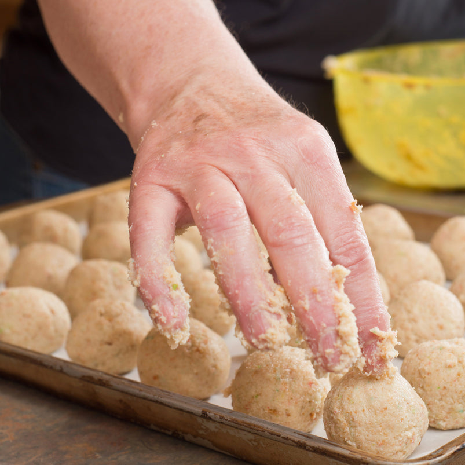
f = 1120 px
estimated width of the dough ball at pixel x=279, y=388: 4 centimeters.
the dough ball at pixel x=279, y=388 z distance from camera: 51 centimeters.
